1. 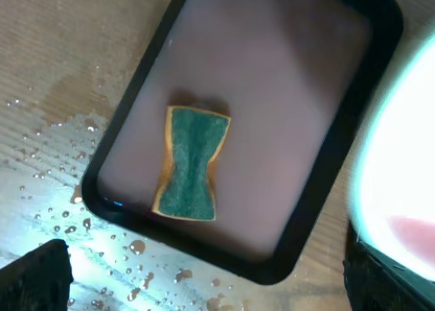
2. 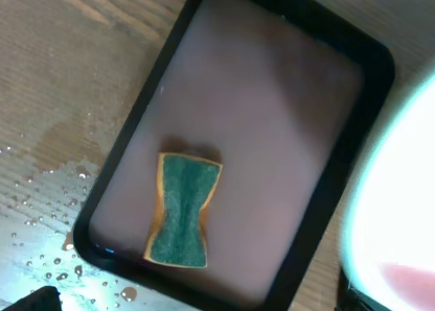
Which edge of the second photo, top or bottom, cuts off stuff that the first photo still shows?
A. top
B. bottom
B.
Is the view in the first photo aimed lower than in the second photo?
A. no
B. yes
B.
